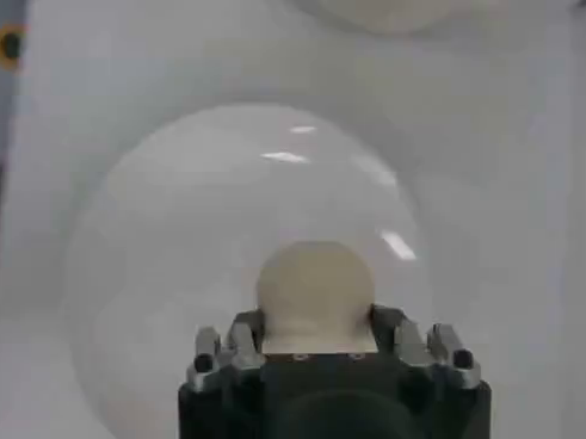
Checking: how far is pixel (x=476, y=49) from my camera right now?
40.5 centimeters
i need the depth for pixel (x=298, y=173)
33.4 centimeters
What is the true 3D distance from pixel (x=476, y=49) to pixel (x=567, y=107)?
13.7 centimeters
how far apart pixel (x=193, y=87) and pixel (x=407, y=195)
20.9 centimeters
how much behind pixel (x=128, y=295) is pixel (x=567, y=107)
14.7 centimeters
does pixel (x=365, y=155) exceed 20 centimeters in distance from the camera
yep
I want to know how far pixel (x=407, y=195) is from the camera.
36.0 centimeters
